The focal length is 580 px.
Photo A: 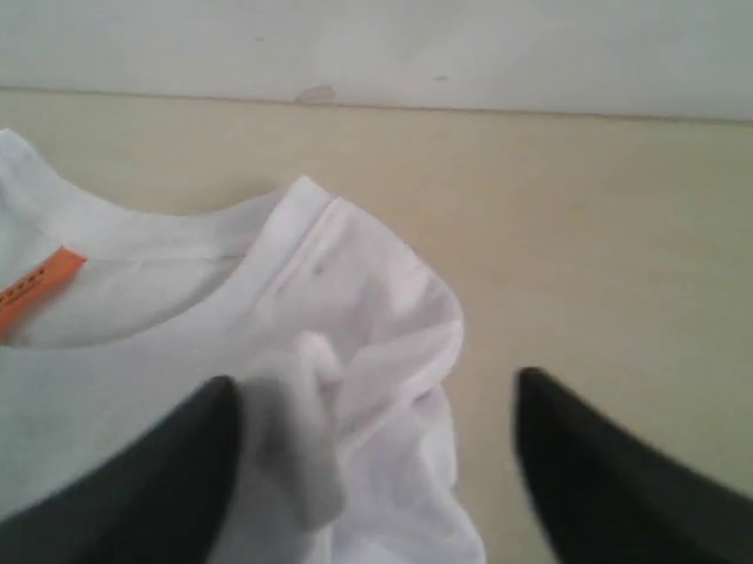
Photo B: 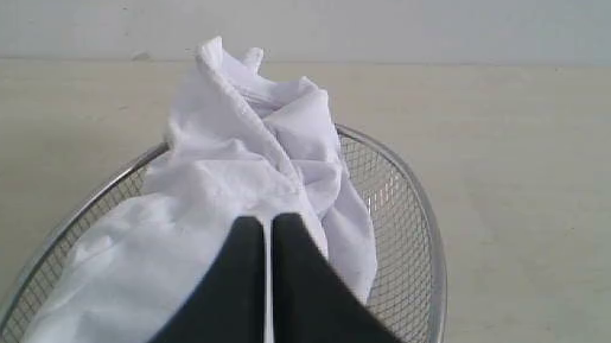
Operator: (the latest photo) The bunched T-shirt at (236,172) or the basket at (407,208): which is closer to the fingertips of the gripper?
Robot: the bunched T-shirt
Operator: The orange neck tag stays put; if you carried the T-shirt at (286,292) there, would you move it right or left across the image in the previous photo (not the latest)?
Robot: left
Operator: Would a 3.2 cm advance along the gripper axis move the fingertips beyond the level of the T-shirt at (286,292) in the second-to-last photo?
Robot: no
